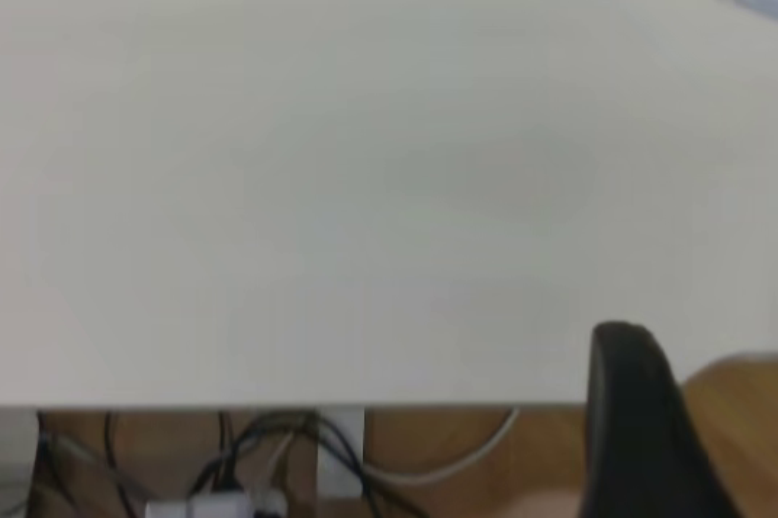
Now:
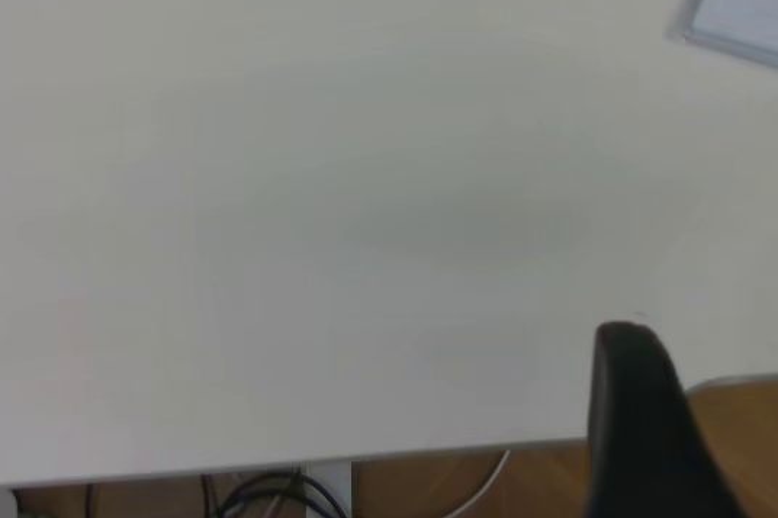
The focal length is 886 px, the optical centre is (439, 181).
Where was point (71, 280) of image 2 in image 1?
[85, 206]
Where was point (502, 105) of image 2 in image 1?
[534, 58]
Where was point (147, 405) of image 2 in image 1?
[153, 336]
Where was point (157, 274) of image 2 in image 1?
[171, 207]
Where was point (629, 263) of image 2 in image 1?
[651, 230]
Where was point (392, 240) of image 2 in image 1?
[410, 189]
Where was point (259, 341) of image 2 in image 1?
[268, 281]
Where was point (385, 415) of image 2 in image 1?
[390, 365]
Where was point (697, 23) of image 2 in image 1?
out of view
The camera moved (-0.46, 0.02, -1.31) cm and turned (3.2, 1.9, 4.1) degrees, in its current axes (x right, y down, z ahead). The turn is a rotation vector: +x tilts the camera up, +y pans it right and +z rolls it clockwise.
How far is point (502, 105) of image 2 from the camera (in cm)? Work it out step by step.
Same point in image 1: (534, 58)
Lens distortion: small
Without the rotation = (534, 58) rotated by (-3.2, -1.9, -4.1) degrees = (497, 103)
Shift in x = 497 - 502 = -5 px, too small to triangulate
Estimated depth ≈ 53.1 cm
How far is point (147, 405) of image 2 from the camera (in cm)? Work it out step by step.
Same point in image 1: (153, 336)
Lens distortion: small
Without the rotation = (153, 336) rotated by (-3.2, -1.9, -4.1) degrees = (130, 411)
Shift in x = 130 - 147 = -17 px
Pixels from centre = 130 - 439 = -309 px
Depth = (focal length * move right - pixels from centre * move ahead) / shift = (886 * (-0.46) - (-309) * (-1.31)) / (-17) = (-407.56 - 404.79) / (-17) = -812.35 / (-17) = 47.8 cm
